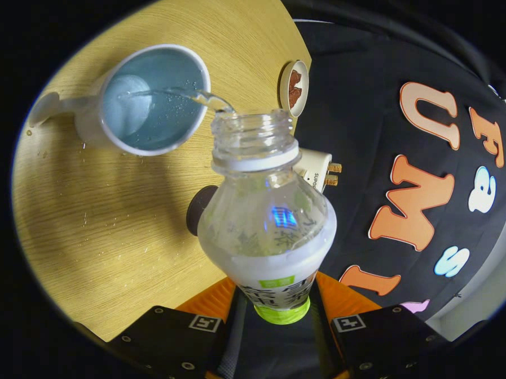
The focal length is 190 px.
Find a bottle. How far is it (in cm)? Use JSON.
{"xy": [268, 223], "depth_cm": 7.0}
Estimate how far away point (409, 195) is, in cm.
55.0
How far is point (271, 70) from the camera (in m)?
0.37
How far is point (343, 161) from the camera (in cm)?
62.4
